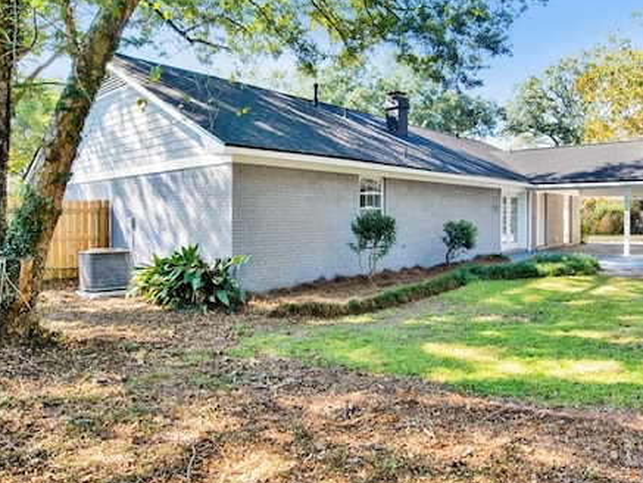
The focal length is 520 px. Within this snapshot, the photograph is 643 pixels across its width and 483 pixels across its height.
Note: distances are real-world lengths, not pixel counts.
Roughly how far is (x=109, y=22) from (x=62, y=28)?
2.45 ft

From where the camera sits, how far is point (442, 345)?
6.10 m

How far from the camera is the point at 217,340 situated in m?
6.61

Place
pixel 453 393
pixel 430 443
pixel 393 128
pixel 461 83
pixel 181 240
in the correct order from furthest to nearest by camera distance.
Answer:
pixel 393 128 > pixel 181 240 > pixel 461 83 > pixel 453 393 > pixel 430 443

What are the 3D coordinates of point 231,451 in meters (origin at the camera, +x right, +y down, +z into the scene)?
(-0.57, 1.35, 3.44)

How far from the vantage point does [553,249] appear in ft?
64.0

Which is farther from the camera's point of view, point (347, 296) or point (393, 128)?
point (393, 128)

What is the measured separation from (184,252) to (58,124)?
364 centimetres

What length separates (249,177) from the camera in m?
10.0

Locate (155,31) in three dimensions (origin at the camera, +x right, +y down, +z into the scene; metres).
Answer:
(-2.70, -3.44, 8.68)

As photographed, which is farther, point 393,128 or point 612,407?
point 393,128

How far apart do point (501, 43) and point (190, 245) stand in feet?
23.1

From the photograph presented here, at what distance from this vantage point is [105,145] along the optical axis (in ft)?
43.7

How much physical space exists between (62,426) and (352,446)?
6.94 feet

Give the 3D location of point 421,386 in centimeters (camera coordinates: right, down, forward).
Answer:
(90, 129, 459)

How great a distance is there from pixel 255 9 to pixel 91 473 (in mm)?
8650

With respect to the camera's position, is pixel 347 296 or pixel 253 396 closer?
pixel 253 396

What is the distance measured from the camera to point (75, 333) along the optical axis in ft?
22.3

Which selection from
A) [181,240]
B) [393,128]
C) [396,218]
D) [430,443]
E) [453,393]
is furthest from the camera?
[393,128]

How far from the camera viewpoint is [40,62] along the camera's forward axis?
11.2 metres

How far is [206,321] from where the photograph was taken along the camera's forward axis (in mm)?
7728

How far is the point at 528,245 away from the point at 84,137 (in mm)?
14937

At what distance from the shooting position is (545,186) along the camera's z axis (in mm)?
17541
